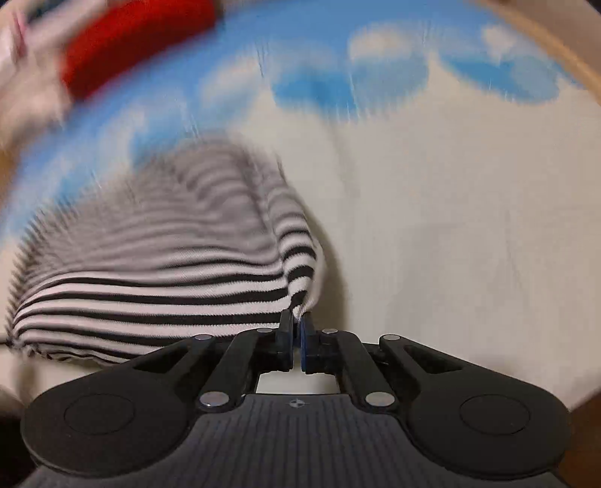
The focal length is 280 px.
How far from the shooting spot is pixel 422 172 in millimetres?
280

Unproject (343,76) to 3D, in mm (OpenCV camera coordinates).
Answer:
(72, -289, 394)

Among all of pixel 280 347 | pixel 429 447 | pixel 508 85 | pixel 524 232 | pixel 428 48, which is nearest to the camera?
pixel 429 447

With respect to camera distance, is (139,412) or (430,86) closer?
(139,412)

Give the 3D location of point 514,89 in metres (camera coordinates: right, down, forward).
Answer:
(0.356, -0.271, 0.304)

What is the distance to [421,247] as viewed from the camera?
0.806 feet

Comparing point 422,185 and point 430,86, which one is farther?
point 430,86

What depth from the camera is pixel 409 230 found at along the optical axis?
0.256 meters

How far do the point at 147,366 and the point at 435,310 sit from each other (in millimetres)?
221

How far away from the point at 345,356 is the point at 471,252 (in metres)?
0.213

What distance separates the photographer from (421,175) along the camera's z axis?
27.9cm

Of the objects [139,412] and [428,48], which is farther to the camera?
[428,48]

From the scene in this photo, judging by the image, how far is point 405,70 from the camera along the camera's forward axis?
37.2cm

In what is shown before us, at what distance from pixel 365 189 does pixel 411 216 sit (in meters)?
0.057

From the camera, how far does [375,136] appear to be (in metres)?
0.319

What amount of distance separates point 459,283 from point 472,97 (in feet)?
0.982

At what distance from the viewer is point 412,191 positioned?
273 mm

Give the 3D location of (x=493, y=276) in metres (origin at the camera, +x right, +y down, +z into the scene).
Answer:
(0.178, 0.022, 0.215)

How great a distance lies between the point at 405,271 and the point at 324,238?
0.085m

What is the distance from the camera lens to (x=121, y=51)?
23.03 inches

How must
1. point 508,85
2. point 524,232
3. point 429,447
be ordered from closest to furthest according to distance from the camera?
1. point 429,447
2. point 524,232
3. point 508,85

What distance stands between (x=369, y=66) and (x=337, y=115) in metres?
0.153

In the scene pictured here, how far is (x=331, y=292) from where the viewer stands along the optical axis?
250mm
